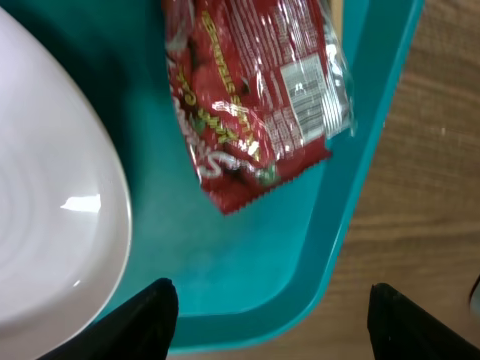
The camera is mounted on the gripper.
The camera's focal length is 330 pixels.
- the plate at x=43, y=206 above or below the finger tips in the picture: above
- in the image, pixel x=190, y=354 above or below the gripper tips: below
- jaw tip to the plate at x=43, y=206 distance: 11 centimetres
